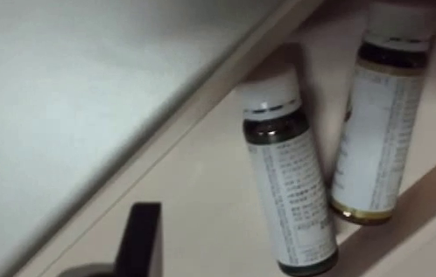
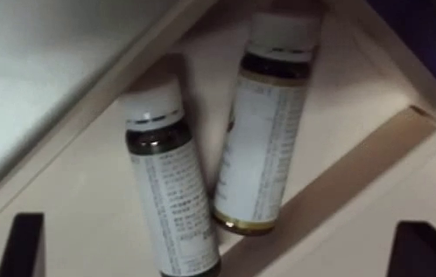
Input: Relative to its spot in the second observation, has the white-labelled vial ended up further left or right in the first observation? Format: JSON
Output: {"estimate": "right"}
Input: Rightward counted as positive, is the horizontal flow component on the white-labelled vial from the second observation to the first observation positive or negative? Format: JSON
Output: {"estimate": "positive"}
